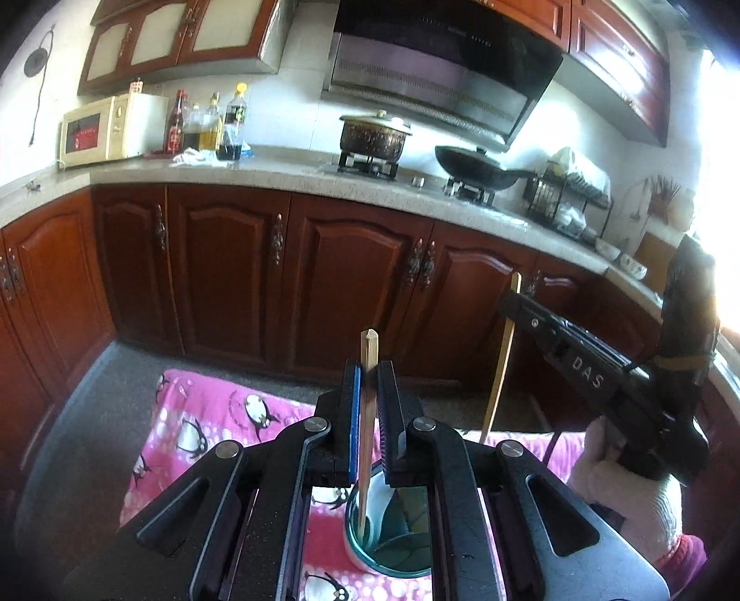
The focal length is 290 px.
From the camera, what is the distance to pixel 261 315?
0.902 meters

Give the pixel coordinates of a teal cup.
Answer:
(393, 555)

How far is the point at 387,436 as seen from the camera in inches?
2.98

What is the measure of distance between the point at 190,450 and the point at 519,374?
1257mm

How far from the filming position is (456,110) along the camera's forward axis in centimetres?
99.3

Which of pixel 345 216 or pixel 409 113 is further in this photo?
pixel 409 113

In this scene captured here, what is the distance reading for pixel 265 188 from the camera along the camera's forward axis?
2.257 ft

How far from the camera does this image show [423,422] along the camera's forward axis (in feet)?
0.257

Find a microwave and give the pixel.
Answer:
(106,129)

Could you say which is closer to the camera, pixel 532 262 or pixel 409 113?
pixel 532 262

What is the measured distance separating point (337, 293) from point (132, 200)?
76.2 cm

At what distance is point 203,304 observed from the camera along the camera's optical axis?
864mm

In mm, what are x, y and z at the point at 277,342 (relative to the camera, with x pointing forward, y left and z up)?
(964, 310, -141)

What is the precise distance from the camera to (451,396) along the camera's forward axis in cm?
117.4

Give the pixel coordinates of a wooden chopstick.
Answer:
(368, 351)

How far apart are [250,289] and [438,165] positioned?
0.973 metres

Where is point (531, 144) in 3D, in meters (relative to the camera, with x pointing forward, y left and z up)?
(1.093, -0.832, 0.792)

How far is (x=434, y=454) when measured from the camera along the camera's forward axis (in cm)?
6.6

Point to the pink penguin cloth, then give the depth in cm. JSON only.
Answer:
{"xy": [208, 416], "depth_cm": 31.9}

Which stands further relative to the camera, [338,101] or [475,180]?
[338,101]

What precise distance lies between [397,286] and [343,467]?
0.815 m
